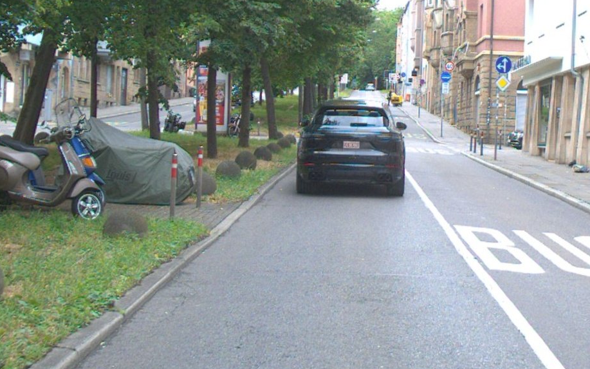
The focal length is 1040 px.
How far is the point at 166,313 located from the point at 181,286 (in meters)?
1.03

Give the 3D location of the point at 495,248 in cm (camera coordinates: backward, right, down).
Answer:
(-1198, 232, 70)

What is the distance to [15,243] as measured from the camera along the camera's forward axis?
1025cm

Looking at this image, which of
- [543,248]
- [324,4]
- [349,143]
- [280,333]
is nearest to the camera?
[280,333]

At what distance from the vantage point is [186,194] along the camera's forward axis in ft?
52.6

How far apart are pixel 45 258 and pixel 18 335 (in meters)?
2.39

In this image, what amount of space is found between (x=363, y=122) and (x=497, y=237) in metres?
5.19

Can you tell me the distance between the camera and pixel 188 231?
1180 centimetres

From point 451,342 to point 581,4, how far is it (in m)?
25.5

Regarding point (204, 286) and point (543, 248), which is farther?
point (543, 248)

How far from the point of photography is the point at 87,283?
8.04 m

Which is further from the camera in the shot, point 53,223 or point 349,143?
point 349,143

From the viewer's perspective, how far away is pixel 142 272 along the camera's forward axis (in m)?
8.90

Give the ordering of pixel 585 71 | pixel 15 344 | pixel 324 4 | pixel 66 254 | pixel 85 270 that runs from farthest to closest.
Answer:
1. pixel 585 71
2. pixel 324 4
3. pixel 66 254
4. pixel 85 270
5. pixel 15 344

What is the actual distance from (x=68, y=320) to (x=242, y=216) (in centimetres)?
800

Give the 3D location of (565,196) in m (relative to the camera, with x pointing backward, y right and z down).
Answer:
(-20.62, 5.43, 0.25)

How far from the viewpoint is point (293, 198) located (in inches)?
706

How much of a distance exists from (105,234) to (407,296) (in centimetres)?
379

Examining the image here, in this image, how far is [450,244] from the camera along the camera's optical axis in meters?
12.2

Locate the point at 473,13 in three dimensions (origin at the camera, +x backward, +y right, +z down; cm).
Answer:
(-5982, 1041, -950)

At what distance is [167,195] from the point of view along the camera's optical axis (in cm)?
1582

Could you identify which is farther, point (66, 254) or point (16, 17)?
point (16, 17)

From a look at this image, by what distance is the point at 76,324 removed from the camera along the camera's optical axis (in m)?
6.99
